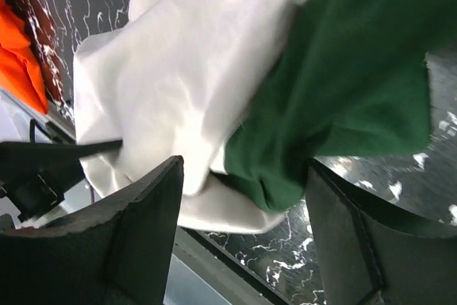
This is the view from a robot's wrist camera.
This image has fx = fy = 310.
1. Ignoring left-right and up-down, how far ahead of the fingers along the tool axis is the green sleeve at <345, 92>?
0.5in.
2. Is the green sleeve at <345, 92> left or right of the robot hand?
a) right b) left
a
